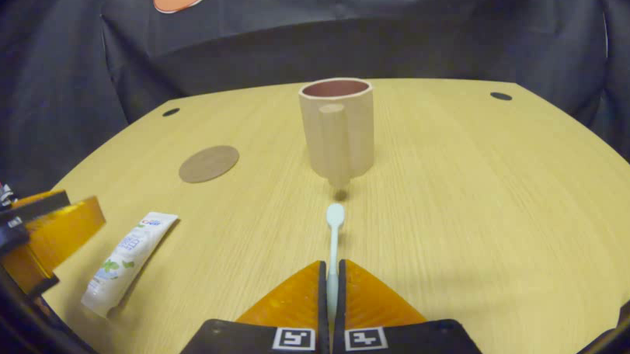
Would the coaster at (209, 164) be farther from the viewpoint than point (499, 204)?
Yes.
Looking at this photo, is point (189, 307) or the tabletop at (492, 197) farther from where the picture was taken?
The tabletop at (492, 197).
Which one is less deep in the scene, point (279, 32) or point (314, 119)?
Point (314, 119).
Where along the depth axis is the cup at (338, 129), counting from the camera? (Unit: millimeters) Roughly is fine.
210 mm.
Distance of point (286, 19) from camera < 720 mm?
Yes.
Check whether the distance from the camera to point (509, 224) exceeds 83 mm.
Yes.
